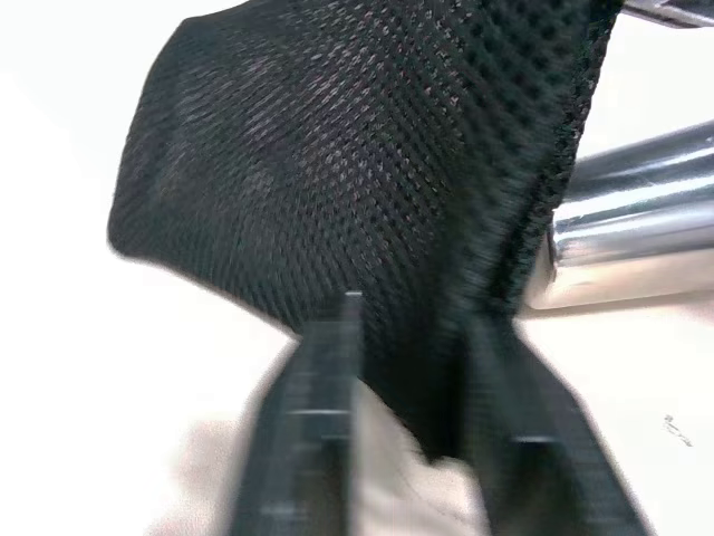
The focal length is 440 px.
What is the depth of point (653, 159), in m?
0.109
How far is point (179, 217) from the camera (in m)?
0.137
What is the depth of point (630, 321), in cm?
12.5
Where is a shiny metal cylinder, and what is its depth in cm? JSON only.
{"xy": [630, 233], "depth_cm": 10.9}
